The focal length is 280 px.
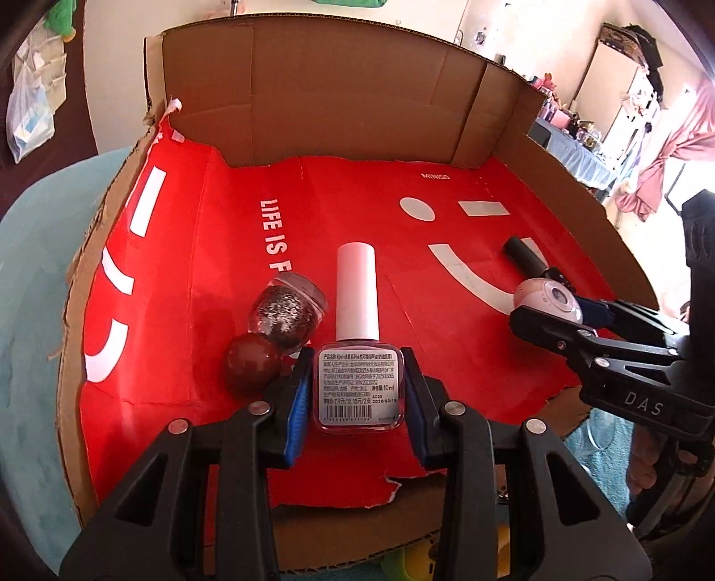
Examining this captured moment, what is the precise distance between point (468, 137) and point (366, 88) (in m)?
0.135

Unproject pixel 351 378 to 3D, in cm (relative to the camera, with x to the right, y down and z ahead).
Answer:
(-0.1, 3.2, 9.0)

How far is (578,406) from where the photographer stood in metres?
0.101

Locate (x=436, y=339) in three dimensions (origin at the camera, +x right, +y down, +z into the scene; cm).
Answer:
(4.5, 3.0, 14.6)

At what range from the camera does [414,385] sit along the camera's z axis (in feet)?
0.288

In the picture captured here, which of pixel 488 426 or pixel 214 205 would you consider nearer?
pixel 488 426

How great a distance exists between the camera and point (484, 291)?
0.579ft

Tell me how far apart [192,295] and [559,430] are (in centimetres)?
19.1

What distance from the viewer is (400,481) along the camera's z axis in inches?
3.41

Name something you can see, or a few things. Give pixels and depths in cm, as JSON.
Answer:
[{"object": "red-lined cardboard box", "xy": [250, 277], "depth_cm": 14.9}, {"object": "dark red round cap", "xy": [252, 364], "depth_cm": 9.9}, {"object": "pink nail polish bottle", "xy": [357, 357], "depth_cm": 9.3}]

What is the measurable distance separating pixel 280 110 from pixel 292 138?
3.0 centimetres

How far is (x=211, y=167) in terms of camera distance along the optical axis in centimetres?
17.5

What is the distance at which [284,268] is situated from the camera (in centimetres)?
15.8

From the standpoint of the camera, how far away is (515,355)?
0.491 feet

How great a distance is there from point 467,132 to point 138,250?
0.311 m

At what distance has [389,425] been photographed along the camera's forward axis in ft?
0.284

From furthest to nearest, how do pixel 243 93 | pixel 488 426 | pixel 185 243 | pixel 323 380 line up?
pixel 243 93 → pixel 185 243 → pixel 323 380 → pixel 488 426

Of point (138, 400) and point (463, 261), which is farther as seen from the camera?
point (463, 261)
